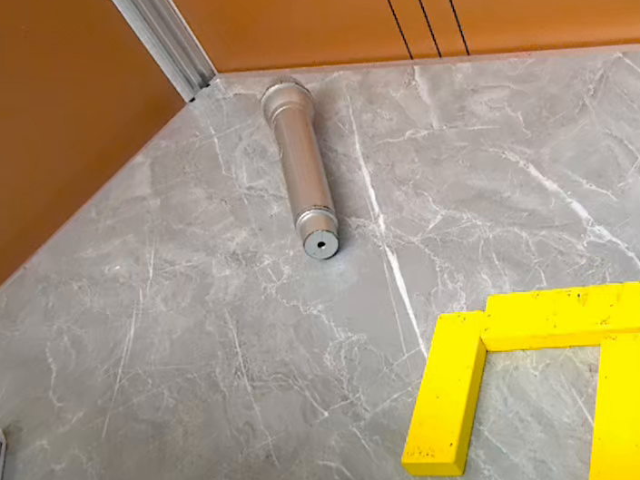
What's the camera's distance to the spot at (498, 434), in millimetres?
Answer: ~297 millimetres
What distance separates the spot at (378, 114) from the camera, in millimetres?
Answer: ~591 millimetres
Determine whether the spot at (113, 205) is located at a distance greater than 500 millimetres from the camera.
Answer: yes
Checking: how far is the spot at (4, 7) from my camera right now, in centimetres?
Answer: ~77.6 centimetres
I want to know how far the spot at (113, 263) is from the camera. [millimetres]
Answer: ~620 millimetres
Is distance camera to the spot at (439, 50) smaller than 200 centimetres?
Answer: yes
